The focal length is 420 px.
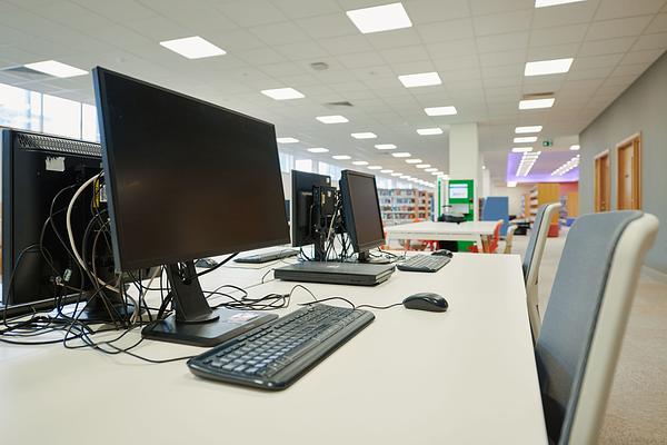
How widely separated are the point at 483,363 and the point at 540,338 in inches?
13.4

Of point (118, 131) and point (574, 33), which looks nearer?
point (118, 131)

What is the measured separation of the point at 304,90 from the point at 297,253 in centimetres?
501

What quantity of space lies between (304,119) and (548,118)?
515 cm

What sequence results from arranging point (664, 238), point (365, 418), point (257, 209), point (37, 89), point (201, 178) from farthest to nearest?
point (37, 89) → point (664, 238) → point (257, 209) → point (201, 178) → point (365, 418)

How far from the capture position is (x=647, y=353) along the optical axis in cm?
267

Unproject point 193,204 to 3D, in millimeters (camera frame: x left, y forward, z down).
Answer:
(307, 931, -40)

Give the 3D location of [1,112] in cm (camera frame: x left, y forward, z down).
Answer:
(503, 641, -166)

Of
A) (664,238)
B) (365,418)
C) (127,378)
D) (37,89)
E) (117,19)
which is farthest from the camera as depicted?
(37,89)

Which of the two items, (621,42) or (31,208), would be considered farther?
(621,42)

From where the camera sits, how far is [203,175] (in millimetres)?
975

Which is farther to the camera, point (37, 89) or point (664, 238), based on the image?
point (37, 89)

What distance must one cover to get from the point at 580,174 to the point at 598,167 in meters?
1.80

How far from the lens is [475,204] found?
913 centimetres

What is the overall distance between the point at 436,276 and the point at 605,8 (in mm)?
3846

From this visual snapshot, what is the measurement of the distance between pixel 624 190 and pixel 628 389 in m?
6.31

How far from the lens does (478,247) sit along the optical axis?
16.0ft

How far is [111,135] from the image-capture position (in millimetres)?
765

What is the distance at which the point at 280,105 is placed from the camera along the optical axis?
7.77m

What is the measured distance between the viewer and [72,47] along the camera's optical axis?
507 cm

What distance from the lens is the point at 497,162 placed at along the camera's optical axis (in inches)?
689

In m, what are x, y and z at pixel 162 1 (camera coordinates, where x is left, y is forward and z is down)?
(1.59, 3.95, -2.06)

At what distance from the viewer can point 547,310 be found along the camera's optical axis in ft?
3.33
